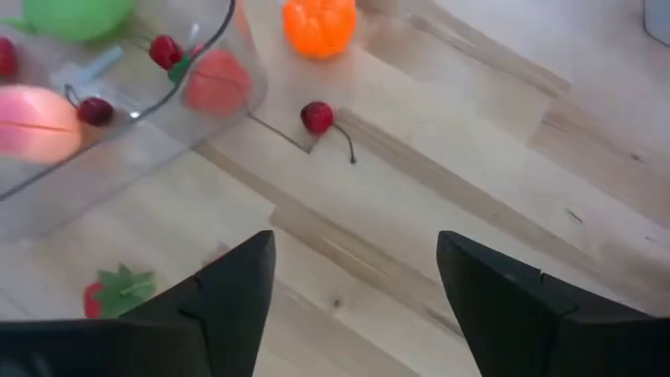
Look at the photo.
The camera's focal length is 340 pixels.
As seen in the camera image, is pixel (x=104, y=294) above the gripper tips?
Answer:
no
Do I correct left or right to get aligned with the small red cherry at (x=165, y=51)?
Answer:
left
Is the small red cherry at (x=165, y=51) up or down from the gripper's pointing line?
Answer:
up
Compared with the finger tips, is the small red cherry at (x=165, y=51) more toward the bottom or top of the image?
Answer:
top
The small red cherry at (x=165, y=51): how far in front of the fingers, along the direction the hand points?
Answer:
about 15.3 cm
